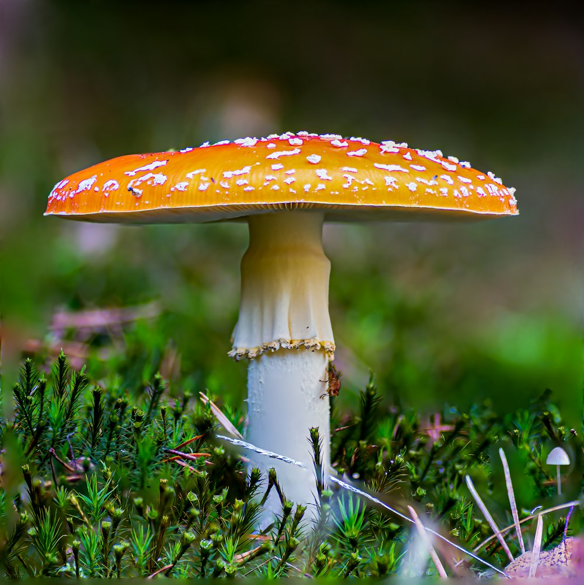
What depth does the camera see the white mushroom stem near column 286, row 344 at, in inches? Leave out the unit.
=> 9.5
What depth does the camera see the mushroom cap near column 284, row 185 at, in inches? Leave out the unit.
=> 7.8
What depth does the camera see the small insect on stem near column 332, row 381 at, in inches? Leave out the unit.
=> 10.0
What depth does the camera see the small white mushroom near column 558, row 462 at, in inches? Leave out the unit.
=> 8.7
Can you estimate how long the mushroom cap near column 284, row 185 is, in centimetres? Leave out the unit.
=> 11.2
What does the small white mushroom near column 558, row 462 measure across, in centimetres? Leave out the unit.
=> 0.6
